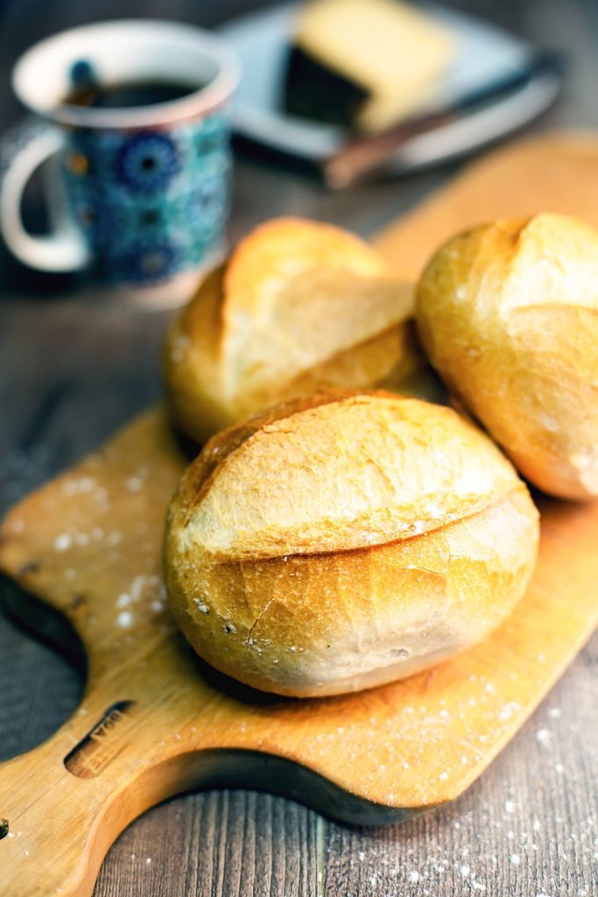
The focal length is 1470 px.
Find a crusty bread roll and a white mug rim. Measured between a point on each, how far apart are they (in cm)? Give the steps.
Crusty bread roll: pixel (345, 543), depth ≈ 40.0 cm
White mug rim: pixel (137, 112), depth ≈ 54.3 cm
Difference in the image plane ≈ 16.7 cm
Depth difference = 54.3 - 40.0 = 14.3 cm
Straight-line distance = √(difference in the image plane² + depth difference²) = √(16.7² + 14.3²) = 22.0 cm
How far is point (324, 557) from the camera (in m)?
0.399
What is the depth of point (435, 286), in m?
0.438
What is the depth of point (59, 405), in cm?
53.6
